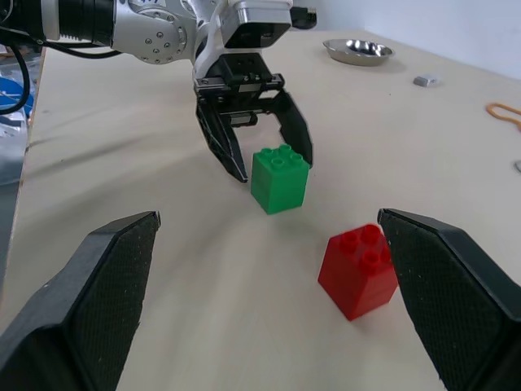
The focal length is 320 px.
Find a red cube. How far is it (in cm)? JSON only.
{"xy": [358, 270], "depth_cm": 16.4}
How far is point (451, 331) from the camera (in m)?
0.068
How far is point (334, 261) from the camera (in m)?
0.181
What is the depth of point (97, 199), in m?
0.251
